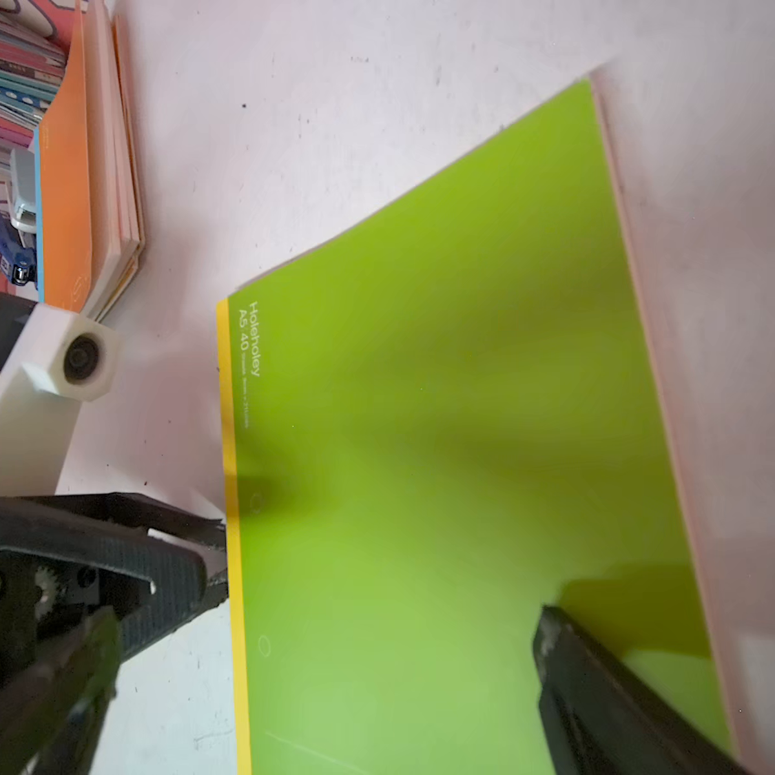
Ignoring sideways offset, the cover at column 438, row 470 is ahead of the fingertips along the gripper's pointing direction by 0.037 metres.
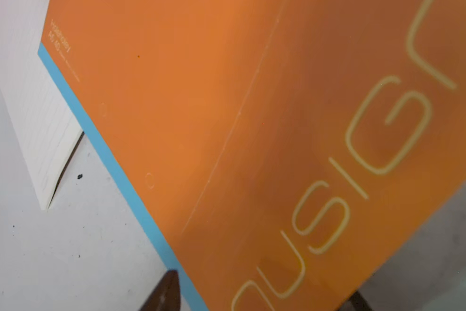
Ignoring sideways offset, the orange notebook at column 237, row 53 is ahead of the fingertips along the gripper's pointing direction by 0.041 metres.
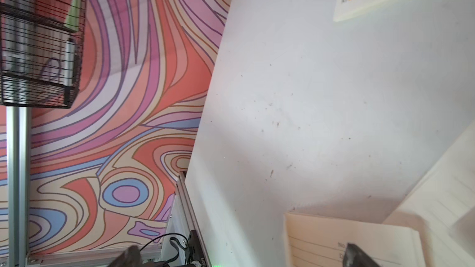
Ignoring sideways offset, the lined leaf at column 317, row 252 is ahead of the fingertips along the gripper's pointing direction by 0.080 metres.
